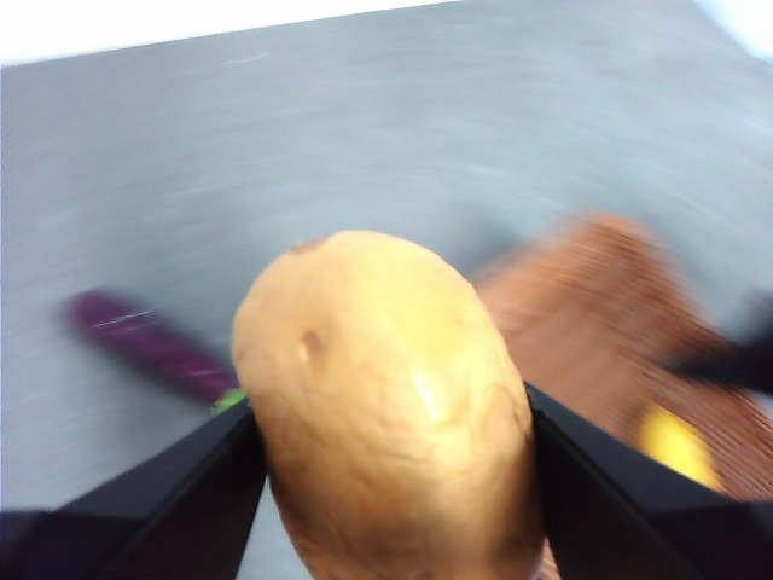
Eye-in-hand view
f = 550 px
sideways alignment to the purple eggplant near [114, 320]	Left by 20.2cm
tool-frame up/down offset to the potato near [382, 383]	Up by 2.8cm
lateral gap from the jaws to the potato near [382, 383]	Left by 0.2cm
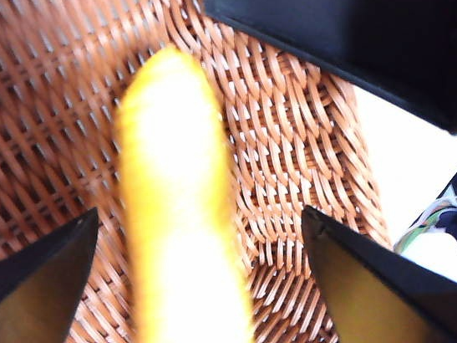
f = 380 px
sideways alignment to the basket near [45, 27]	Left by 4.9cm
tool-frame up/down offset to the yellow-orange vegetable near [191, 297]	Down by 1.9cm
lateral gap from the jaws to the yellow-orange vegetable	Left by 0.3cm
